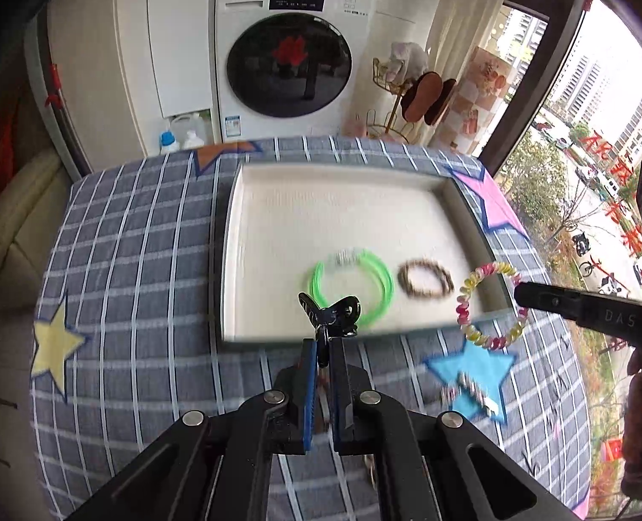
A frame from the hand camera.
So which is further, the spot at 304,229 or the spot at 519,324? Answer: The spot at 304,229.
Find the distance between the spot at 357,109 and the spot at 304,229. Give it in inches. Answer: About 42 inches.
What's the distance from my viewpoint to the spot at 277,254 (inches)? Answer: About 10 inches.
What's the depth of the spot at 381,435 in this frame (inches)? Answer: About 2 inches.
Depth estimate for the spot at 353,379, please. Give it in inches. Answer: About 3 inches.
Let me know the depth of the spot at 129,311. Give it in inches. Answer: About 8 inches.
